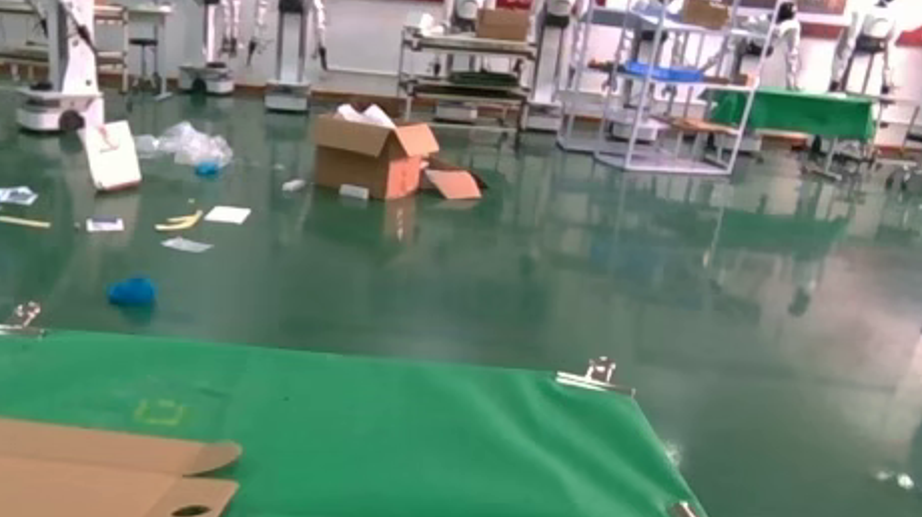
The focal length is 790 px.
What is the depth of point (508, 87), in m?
6.154
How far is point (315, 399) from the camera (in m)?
0.717
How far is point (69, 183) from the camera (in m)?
4.059
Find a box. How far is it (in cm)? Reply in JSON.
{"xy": [371, 157], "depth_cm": 427.3}
